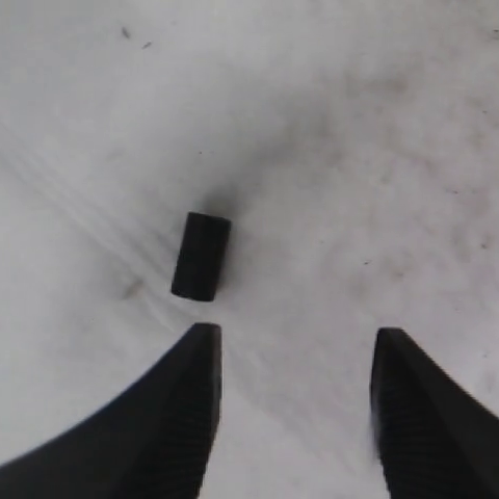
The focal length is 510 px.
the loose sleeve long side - 3 cm
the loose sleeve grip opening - 2 cm
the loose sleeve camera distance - 20 cm
